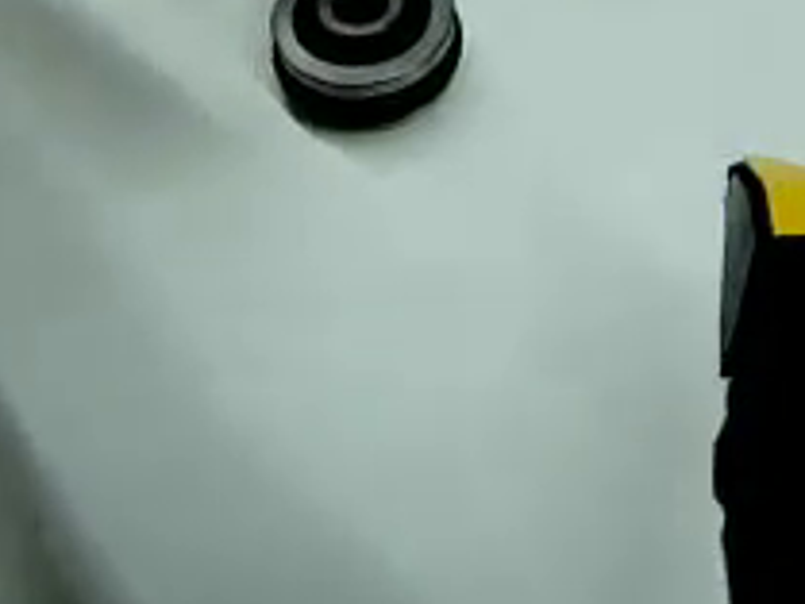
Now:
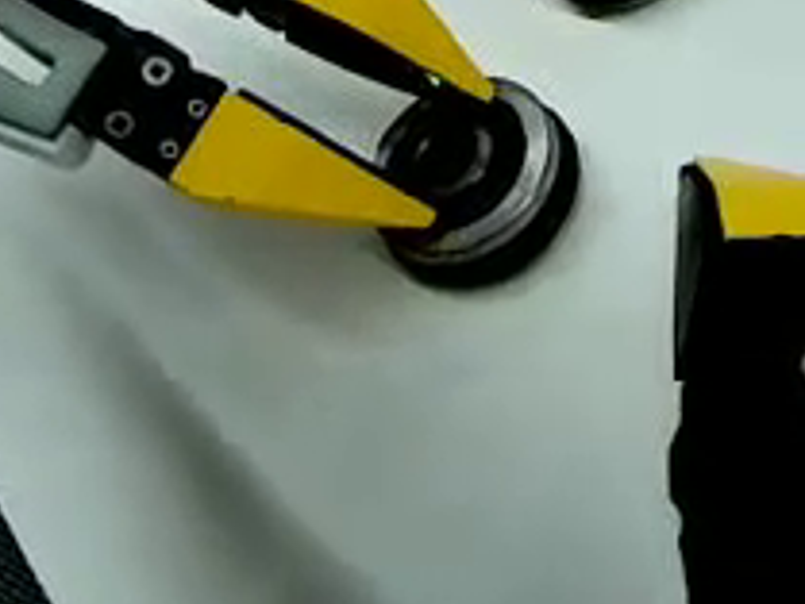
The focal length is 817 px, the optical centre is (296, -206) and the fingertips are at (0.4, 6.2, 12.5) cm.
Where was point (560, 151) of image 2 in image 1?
[452, 36]
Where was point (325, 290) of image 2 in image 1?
[179, 78]
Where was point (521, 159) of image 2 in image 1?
[420, 32]
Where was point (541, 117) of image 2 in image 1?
[444, 3]
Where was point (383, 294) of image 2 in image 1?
[242, 101]
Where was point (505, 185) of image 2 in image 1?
[398, 48]
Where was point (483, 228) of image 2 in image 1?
[362, 75]
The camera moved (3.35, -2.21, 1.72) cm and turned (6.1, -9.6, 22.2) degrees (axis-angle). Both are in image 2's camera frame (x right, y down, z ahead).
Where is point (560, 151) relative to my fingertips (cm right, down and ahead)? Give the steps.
Same point in image 1: (452, 36)
Lens distortion: too large to triangulate
Depth ≈ 13.9 cm
Right of the camera ≈ 5.0 cm
Down from the camera ≈ 6.8 cm
From the fingertips = (right, down, depth) − fingertips = (5.0, 6.8, 13.9) − (0.4, 6.2, 12.5) = (4.6, 0.6, 1.4) cm
Between the fingers? maybe
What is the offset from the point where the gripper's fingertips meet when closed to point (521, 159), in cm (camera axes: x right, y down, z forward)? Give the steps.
Same point in image 1: (420, 32)
Lens distortion: too large to triangulate
Depth ≈ 13.8 cm
Right of the camera ≈ 4.2 cm
Down from the camera ≈ 6.8 cm
From the fingertips = (right, down, depth) − fingertips = (4.2, 6.8, 13.8) − (0.4, 6.2, 12.5) = (3.8, 0.6, 1.3) cm
Between the fingers? maybe
